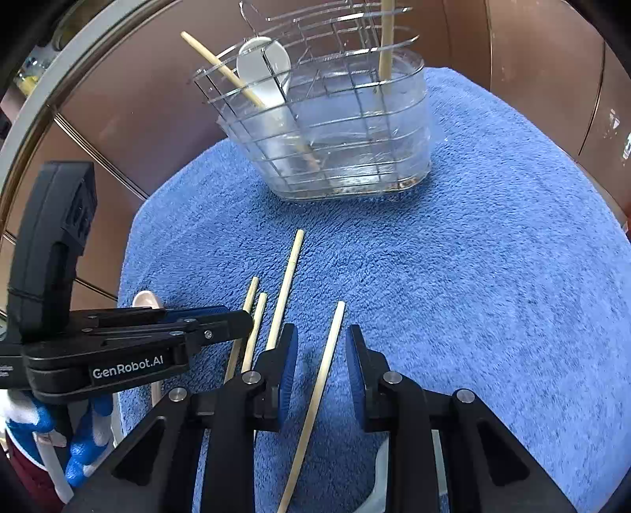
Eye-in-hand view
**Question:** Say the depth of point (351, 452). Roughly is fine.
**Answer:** ~109 millimetres

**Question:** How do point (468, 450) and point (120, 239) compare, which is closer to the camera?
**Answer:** point (468, 450)

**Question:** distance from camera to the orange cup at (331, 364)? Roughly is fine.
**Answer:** I don't see the orange cup anywhere in the frame.

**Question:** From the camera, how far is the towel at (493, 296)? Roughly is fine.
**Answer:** ~119 millimetres

